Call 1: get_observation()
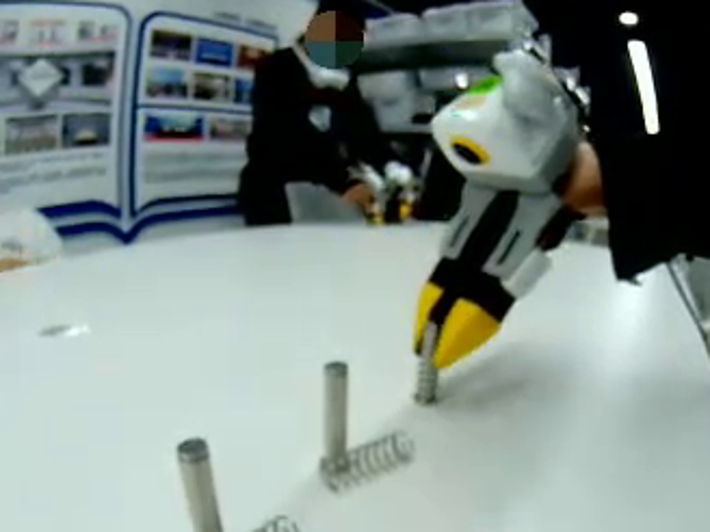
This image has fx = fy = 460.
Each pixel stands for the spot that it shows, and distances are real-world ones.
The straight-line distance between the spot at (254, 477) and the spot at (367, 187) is 1.27 m.
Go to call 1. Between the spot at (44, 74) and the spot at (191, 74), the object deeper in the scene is the spot at (191, 74).
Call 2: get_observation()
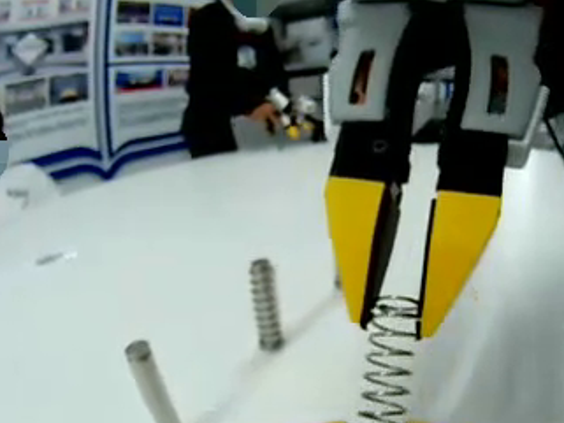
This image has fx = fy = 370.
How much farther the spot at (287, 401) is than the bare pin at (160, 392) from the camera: 0.04 m.
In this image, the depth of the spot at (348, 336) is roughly 0.23 m.
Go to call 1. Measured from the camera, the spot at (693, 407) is 0.29 m away.
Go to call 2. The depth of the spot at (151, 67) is 2.29 m.
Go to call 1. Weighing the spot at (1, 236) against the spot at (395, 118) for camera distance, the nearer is the spot at (1, 236).
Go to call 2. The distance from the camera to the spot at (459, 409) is 0.15 m.
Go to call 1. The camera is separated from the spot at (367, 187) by 1.43 m.
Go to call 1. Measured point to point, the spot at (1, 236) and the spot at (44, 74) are 1.13 m apart.
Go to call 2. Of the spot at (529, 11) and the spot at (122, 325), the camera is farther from the spot at (122, 325).
